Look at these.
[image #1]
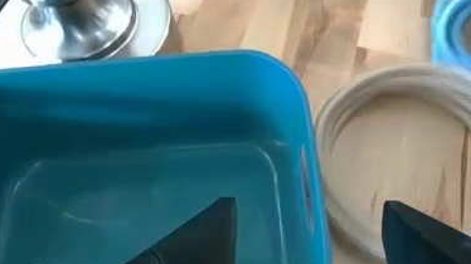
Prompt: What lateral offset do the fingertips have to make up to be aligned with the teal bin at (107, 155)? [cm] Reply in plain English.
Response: Lining my fingers up with the teal bin at (107, 155) takes a sideways move of 12.1 cm to the left.

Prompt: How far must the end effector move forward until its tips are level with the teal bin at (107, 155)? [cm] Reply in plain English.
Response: The axial distance from the jaws to the teal bin at (107, 155) is 15.6 cm.

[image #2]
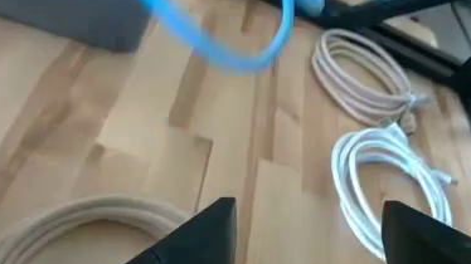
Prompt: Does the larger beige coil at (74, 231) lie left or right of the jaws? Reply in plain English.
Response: The larger beige coil at (74, 231) is positioned to the gripper's left.

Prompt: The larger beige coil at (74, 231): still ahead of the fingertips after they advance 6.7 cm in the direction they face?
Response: Yes.

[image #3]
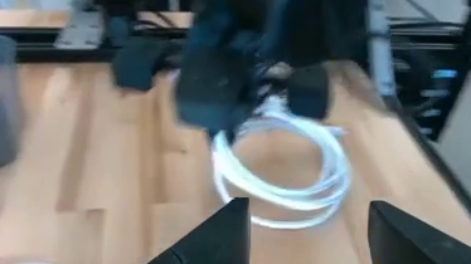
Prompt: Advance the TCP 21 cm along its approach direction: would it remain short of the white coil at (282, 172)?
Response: Yes.

